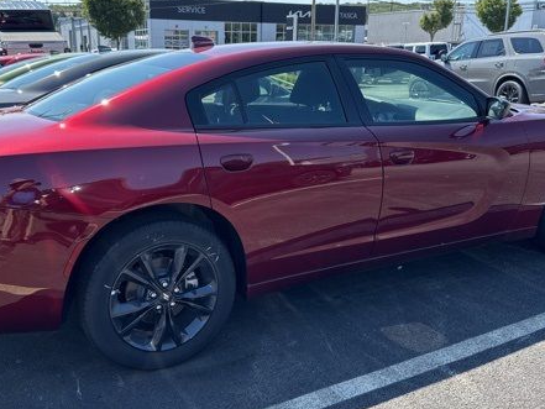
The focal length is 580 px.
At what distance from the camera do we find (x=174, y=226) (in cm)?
280

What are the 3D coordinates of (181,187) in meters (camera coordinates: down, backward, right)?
(-0.08, -2.75, -0.44)

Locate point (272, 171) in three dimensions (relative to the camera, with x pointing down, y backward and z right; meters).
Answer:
(-0.17, -2.99, 0.00)

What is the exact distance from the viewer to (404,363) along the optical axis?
10.0 ft

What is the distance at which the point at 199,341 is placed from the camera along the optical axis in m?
3.04

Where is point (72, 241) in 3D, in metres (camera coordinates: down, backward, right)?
(0.17, -2.58, -0.91)

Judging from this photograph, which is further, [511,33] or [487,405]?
[511,33]

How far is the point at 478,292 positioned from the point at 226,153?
2069 millimetres

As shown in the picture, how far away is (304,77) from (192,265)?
1272 millimetres

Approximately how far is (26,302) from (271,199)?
128cm

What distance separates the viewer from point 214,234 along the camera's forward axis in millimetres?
2962

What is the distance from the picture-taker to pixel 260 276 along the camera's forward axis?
10.4 feet

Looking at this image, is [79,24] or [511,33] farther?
[79,24]

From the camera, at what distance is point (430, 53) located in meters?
27.9

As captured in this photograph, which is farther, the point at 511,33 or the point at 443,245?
the point at 511,33

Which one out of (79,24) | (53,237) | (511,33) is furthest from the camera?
(79,24)

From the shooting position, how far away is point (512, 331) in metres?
3.38

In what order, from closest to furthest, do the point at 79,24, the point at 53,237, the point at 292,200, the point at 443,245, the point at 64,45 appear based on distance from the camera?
the point at 53,237
the point at 292,200
the point at 443,245
the point at 64,45
the point at 79,24

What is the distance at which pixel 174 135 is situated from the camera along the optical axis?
2.81 m

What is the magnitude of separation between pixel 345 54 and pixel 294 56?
1.11ft

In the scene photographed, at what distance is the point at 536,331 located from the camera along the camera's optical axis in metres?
3.38

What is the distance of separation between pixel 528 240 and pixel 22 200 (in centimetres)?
395

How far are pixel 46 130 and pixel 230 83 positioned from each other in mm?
973
